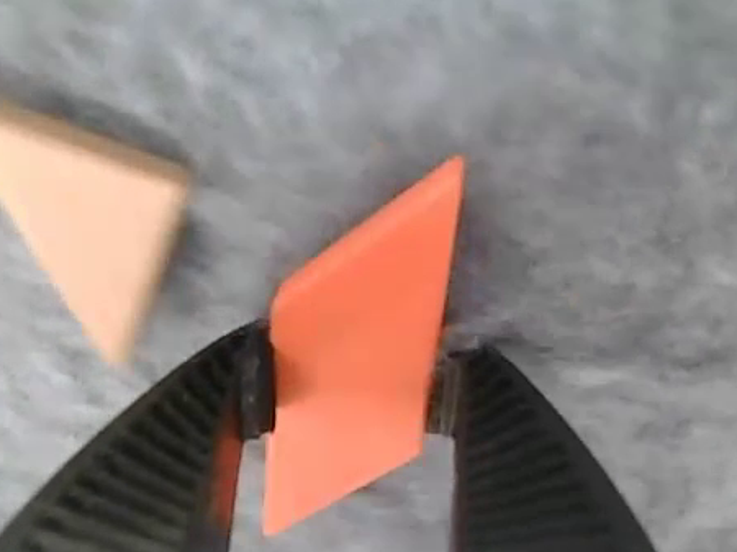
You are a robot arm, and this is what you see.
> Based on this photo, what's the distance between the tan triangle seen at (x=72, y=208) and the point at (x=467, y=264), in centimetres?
6.1
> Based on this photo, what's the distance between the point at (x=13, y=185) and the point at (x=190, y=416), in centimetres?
4.1
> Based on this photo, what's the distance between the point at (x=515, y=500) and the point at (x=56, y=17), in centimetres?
8.7
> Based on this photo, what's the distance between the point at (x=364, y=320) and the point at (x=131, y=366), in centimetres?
4.6
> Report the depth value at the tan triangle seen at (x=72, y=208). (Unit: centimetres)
10.5
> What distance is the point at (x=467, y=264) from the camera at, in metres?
0.121
